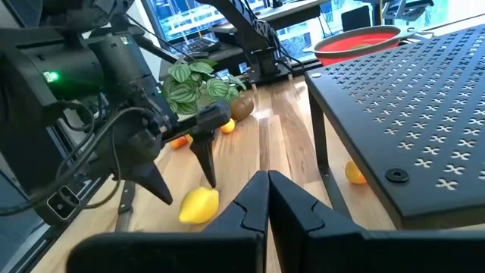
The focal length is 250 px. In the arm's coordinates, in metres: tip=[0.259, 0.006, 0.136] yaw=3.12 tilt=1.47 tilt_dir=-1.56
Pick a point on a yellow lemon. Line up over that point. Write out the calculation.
Yellow lemon: at (199, 205)
Where the gripper would land: (280, 208)
Gap right in the image ~ -0.111 m
Gap up in the image ~ 0.148 m
Image right, in the arm's axes = (cos(yaw), sin(yaw)) = (cos(3.12), sin(3.12)) = (-1.000, 0.022)
Image up, in the arm's axes = (-sin(yaw), cos(yaw)) = (-0.022, -1.000)
Move = gap right * image right + gap up * image up = -0.111 * (-1.000, 0.022) + 0.148 * (-0.022, -1.000) = (0.108, -0.150) m
Target = tip + move = (0.259, 0.006) + (0.108, -0.150) = (0.367, -0.144) m
Distance to move = sqrt(0.108**2 + (-0.150)**2) = 0.185 m
Lined up to begin with (within 0.02 m)? 0.185 >= 0.02, so no
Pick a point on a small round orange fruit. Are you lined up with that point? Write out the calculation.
Small round orange fruit: at (228, 131)
Where the gripper would land: (280, 208)
Gap right in the image ~ -0.095 m
Gap up in the image ~ 0.377 m
Image right, in the arm's axes = (cos(yaw), sin(yaw)) = (cos(3.12), sin(3.12)) = (-1.000, 0.022)
Image up, in the arm's axes = (-sin(yaw), cos(yaw)) = (-0.022, -1.000)
Move = gap right * image right + gap up * image up = -0.095 * (-1.000, 0.022) + 0.377 * (-0.022, -1.000) = (0.087, -0.379) m
Target = tip + move = (0.259, 0.006) + (0.087, -0.379) = (0.346, -0.373) m
Distance to move = sqrt(0.087**2 + (-0.379)**2) = 0.389 m
Lined up (within 0.02 m)? 0.389 >= 0.02, so no
